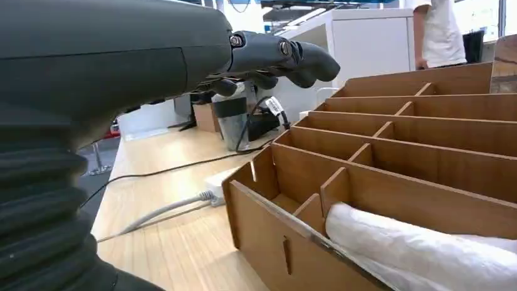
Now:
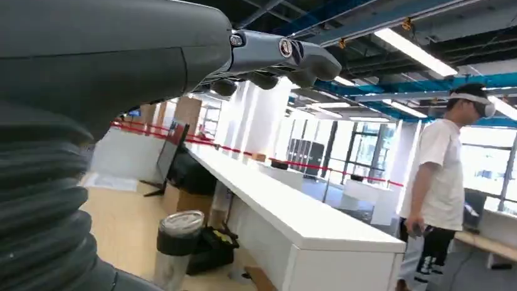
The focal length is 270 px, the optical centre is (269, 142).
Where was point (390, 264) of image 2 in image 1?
[405, 28]
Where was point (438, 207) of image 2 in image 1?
[438, 48]
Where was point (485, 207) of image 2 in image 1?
[484, 40]
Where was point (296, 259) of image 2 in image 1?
[332, 31]
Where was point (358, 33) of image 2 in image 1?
out of view
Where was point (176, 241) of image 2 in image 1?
[232, 103]
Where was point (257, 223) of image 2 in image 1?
[286, 96]
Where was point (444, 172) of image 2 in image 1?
[435, 13]
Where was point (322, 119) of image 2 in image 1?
hidden
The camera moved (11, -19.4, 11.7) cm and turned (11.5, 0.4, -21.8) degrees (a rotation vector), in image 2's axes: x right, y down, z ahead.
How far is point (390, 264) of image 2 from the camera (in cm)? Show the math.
Match in image 1: (405, 28)
Lens distortion: small
Corrected for the turn = (405, 28) rotated by (-11.5, -0.4, 21.8) degrees = (418, 141)
Shift in y = 141 - 264 = -123 px
Pixels from centre = 141 - 142 = -1 px
Depth = (focal length * move down - pixels from centre * move ahead) / shift = (270 * (-19.4) - (-1) * 11.7) / (-123) = (-5238 - (-11.7)) / (-123) = -5226.3 / (-123) = 42.5 cm
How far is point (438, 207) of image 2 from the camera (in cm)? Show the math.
Match in image 1: (438, 48)
Lens distortion: small
Corrected for the turn = (438, 48) rotated by (-11.5, -0.4, 21.8) degrees = (444, 170)
Shift in y = 170 - 207 = -37 px
Pixels from centre = 170 - 142 = 28 px
Depth = (focal length * move down - pixels from centre * move ahead) / shift = (270 * (-19.4) - 28 * 11.7) / (-37) = (-5238 - 327.6) / (-37) = -5565.6 / (-37) = 150.4 cm
